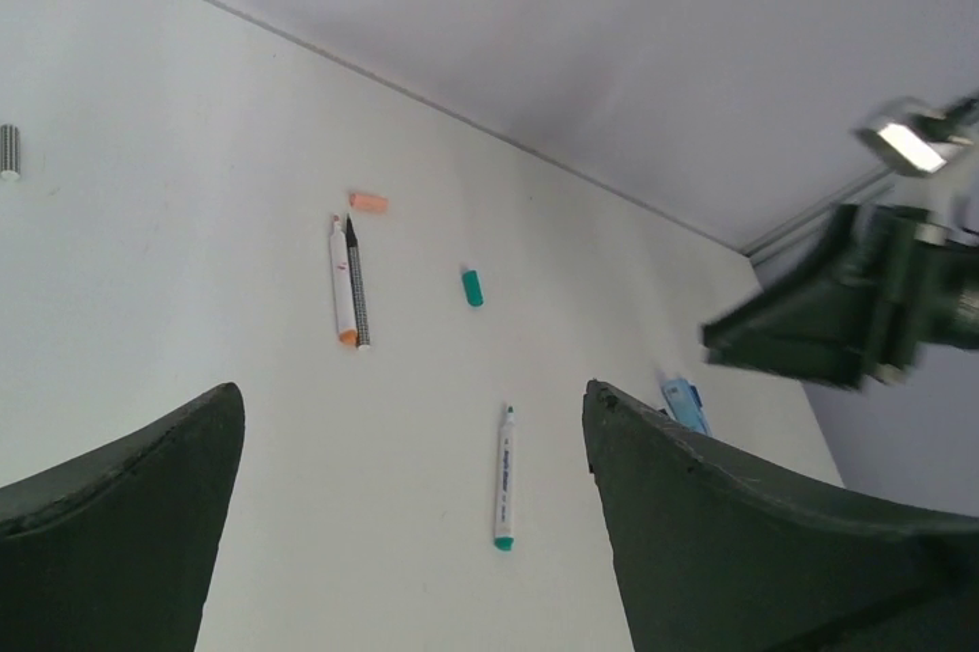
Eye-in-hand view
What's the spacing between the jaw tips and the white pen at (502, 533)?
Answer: 28.6 cm
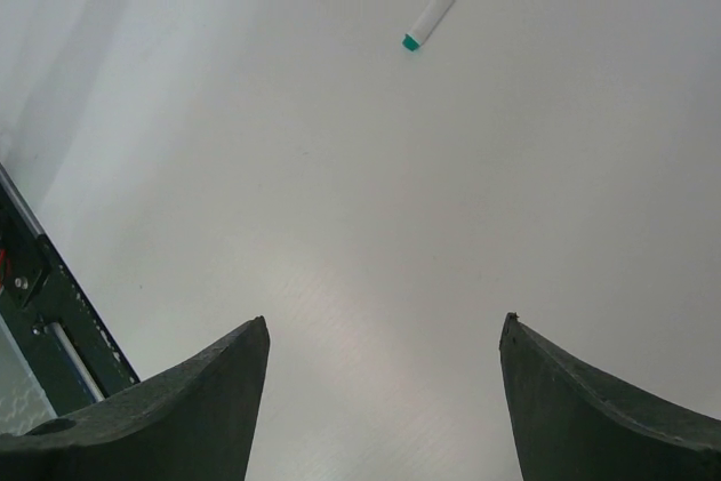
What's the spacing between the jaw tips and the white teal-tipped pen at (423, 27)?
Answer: 26.6 cm
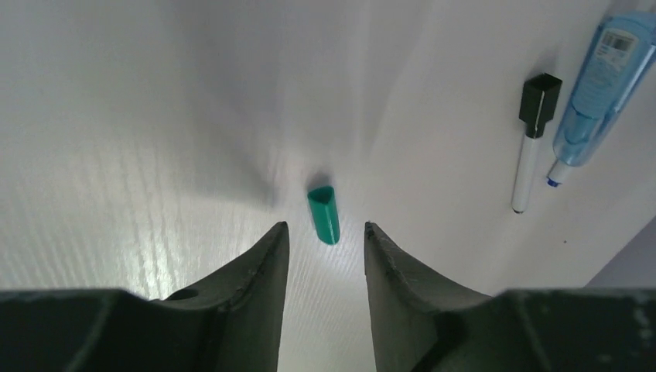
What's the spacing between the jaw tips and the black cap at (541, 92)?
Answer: 12.3 cm
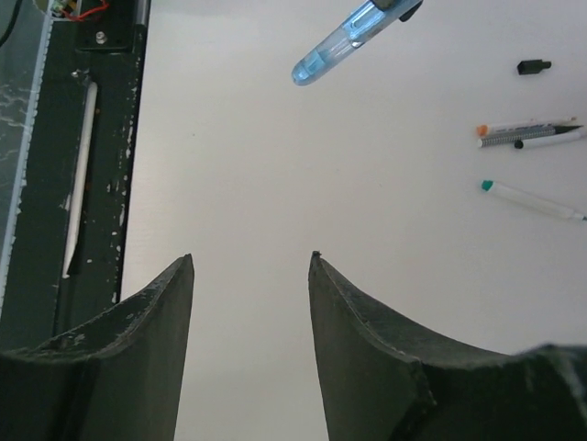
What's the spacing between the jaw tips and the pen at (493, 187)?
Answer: 38.0 cm
